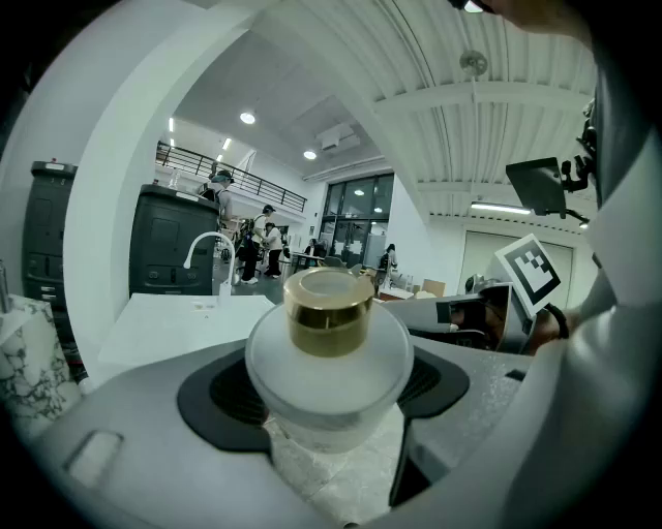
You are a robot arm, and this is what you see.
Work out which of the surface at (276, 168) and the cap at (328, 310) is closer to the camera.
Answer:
The cap at (328, 310) is the nearer one.
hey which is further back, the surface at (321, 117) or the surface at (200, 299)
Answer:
That would be the surface at (321, 117).
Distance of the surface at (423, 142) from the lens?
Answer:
The depth is 1.62 metres.
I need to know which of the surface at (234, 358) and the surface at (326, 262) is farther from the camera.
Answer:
That would be the surface at (326, 262).
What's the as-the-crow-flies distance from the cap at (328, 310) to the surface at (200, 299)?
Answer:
roughly 0.88 metres
